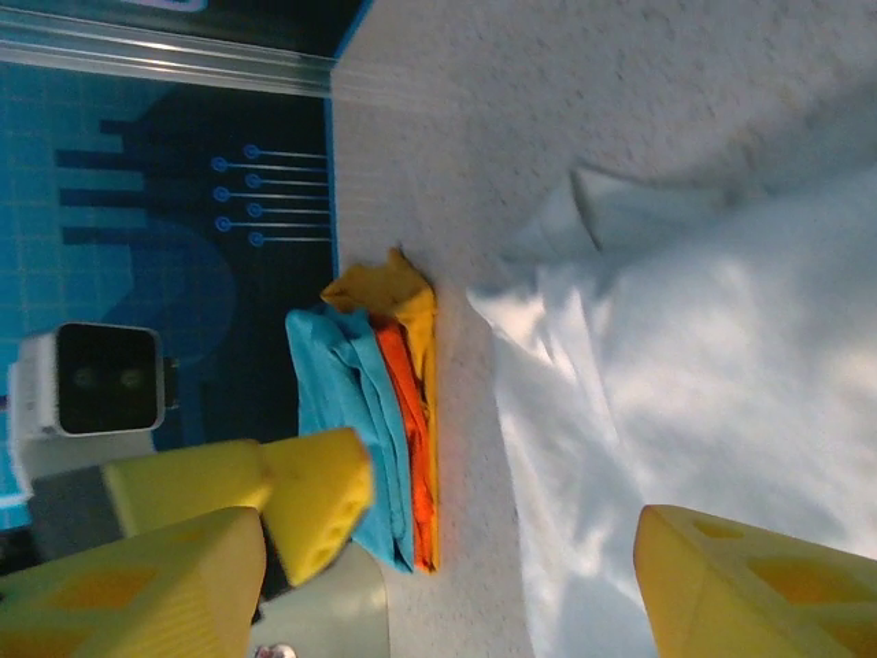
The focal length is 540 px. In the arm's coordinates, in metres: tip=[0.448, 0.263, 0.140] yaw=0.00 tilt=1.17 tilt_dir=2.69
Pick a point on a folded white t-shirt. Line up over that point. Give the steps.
Folded white t-shirt: at (711, 413)
Going straight down, the gripper lands at: (784, 462)
Offset right in the picture ≈ -0.018 m
Offset up in the picture ≈ 0.010 m
Picture right, in the arm's axes = (cos(yaw), sin(yaw)) = (cos(0.00), sin(0.00)) = (1.000, 0.000)
Picture up, in the arm's axes = (-sin(yaw), cos(yaw)) = (0.000, 1.000)
Move = offset right · picture right + offset up · picture up = -0.018 · (1.000, 0.000) + 0.010 · (0.000, 1.000) = (-0.018, 0.010) m
New position = tip + move = (0.448, 0.263) + (-0.018, 0.010) = (0.430, 0.273) m
Length of the move = √((-0.018)² + 0.010²) = 0.021 m
Lined up before moving (within 0.02 m)? 0.021 ≥ 0.02, so no
